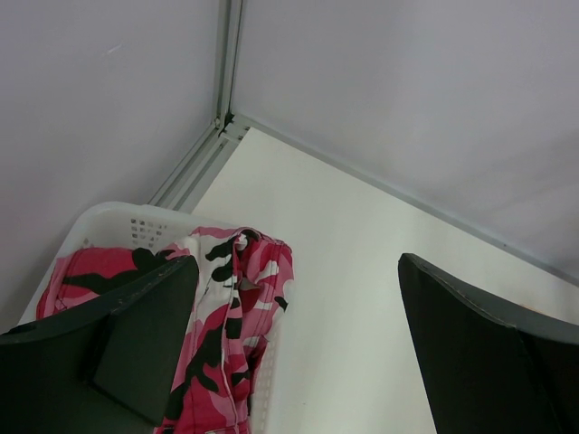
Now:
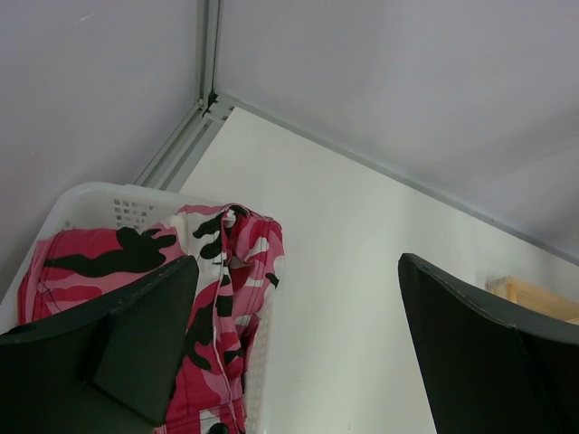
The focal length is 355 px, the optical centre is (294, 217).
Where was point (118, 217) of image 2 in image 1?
[134, 235]
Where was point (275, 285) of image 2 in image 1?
[284, 308]
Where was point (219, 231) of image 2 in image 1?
[231, 255]
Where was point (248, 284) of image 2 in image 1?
[257, 306]
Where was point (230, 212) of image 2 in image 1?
[242, 236]
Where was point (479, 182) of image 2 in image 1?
[491, 207]
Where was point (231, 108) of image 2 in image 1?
[246, 128]
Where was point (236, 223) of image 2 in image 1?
[247, 247]
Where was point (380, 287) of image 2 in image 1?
[389, 311]
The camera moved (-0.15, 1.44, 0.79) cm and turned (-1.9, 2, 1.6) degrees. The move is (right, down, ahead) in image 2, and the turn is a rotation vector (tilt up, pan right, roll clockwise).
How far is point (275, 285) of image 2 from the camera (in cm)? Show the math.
Match in image 1: (284, 308)
Lens distortion: small
Without the rotation = (284, 308) rotated by (1.9, -2, -1.6) degrees = (274, 296)
Parallax in y = 296 − 285 = 11 px
Pixels from centre = 296 − 217 = 79 px
Depth = (focal length × move down − pixels from centre × move ahead) / parallax = (355 × 1.44 − 79 × 0.79) / 11 = (511.2 − 62.41) / 11 = 448.79 / 11 = 40.8 cm
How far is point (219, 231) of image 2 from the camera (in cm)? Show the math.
Match in image 1: (231, 255)
Lens distortion: small
Without the rotation = (231, 255) rotated by (1.9, -2, -1.6) degrees = (219, 245)
Parallax in y = 245 − 231 = 14 px
Pixels from centre = 245 − 217 = 28 px
Depth = (focal length × move down − pixels from centre × move ahead) / parallax = (355 × 1.44 − 28 × 0.79) / 14 = (511.2 − 22.12) / 14 = 489.08 / 14 = 34.9 cm
